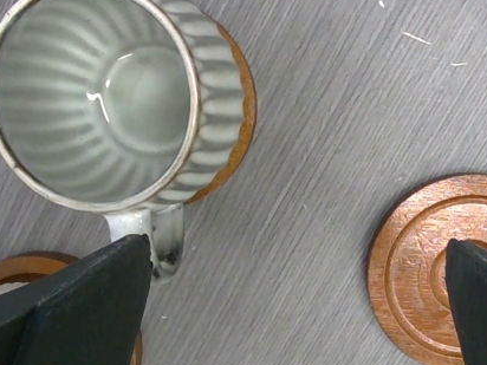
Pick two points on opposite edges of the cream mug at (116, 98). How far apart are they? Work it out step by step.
Physical size ≈ 9.8 cm
Endpoints: (3, 19), (218, 170)
Apparent size = √((218 - 3)² + (170 - 19)²) = 263 px
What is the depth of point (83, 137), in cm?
24.4
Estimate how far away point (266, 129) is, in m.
0.273
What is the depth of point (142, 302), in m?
0.144
